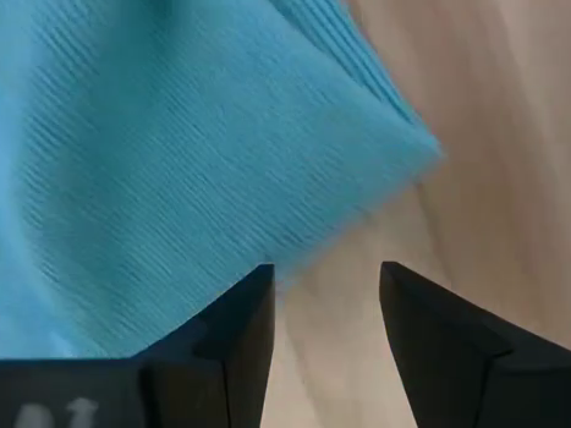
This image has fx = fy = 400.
To center the turquoise towel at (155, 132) on the gripper's axis, what sideways and vertical motion is required, in cm? Roughly is fine. Spell it out. Left: five centimetres; up: four centimetres
Along the gripper's forward direction, how far do the fingertips have left to the turquoise towel, in cm? Roughly is fine. Spell it out. Four centimetres
